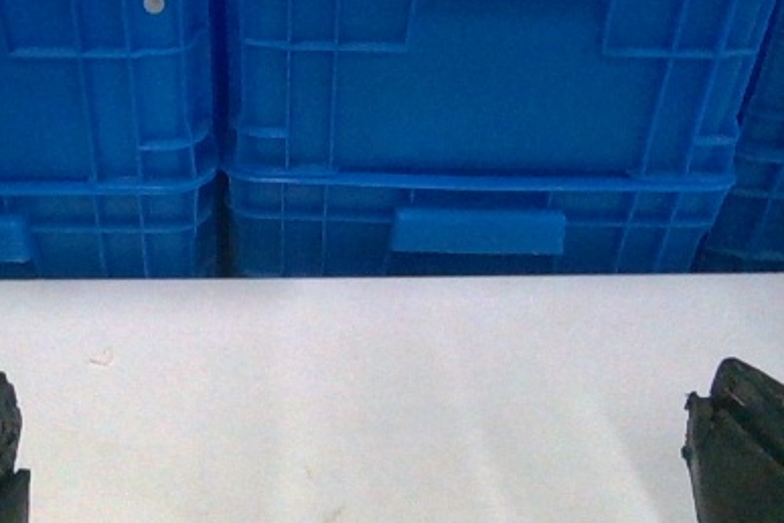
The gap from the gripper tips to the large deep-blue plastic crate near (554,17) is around 16 inches.
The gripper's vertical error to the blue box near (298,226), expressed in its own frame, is 8 inches down.
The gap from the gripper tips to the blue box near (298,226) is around 16 inches.
